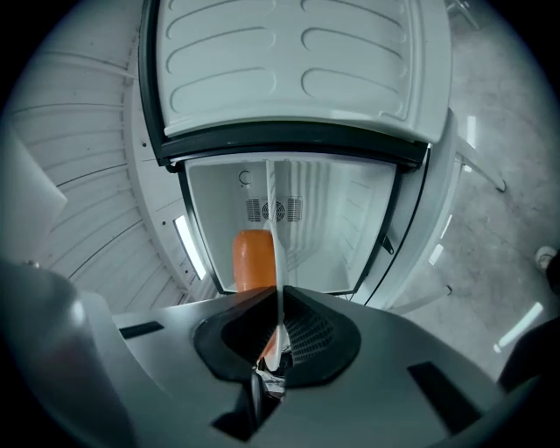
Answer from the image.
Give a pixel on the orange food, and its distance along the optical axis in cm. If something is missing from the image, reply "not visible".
(255,257), 12.6 centimetres
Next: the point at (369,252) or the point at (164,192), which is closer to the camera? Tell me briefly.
The point at (369,252), I think.
